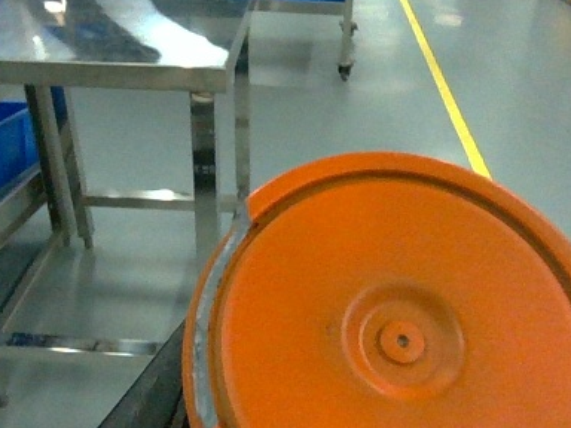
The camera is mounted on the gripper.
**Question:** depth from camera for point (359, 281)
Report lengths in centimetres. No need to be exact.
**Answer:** 7

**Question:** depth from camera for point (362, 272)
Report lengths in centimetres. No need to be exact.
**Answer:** 7

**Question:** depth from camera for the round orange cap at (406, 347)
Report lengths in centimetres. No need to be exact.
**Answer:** 7

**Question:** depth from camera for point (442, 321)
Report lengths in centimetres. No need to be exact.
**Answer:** 7

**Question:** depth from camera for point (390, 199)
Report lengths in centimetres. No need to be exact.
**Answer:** 7

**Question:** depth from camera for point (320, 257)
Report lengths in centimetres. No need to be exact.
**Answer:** 7

